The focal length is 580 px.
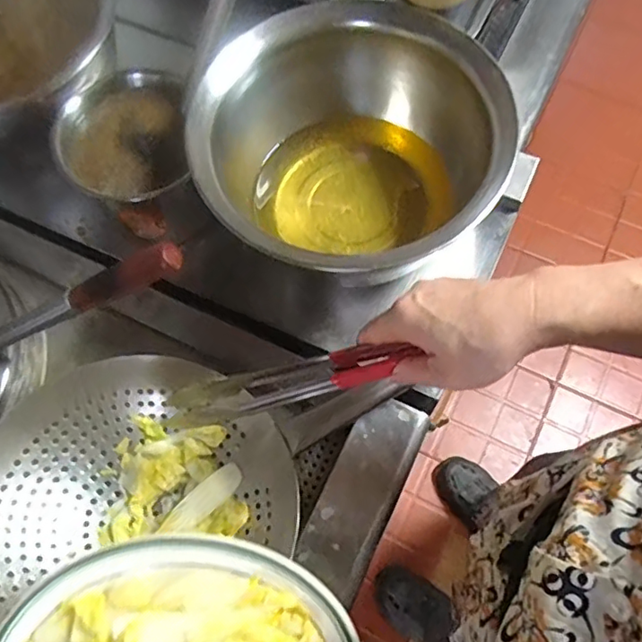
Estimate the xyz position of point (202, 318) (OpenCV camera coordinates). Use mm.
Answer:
(-133, -2, 654)

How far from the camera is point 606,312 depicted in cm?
34.6

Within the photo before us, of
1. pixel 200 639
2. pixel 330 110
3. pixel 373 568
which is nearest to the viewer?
pixel 200 639

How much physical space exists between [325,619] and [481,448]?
1.00 m

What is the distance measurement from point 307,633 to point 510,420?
1052mm

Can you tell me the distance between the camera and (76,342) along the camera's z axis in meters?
0.67

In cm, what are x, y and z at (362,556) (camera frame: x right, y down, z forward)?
(4.0, 22.3, 54.5)

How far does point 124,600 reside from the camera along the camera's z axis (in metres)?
0.41

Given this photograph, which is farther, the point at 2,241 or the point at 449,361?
the point at 2,241

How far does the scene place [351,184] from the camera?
0.66 meters

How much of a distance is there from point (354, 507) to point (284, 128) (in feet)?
1.31

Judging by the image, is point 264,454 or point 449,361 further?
point 264,454

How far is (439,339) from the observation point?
387 millimetres

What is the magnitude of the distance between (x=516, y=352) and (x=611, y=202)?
1.31 metres

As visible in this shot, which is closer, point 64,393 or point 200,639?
point 200,639

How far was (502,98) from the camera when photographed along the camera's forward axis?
0.53 meters

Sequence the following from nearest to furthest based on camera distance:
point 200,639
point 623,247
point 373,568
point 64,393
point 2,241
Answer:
point 200,639 < point 64,393 < point 2,241 < point 373,568 < point 623,247

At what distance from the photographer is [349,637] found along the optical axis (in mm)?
389

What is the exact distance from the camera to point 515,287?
1.216 feet

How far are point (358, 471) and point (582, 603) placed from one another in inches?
13.12

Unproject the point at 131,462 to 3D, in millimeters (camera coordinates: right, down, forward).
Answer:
(-194, 145, 596)

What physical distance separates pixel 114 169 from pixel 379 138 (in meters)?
0.29

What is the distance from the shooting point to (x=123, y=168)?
0.58m
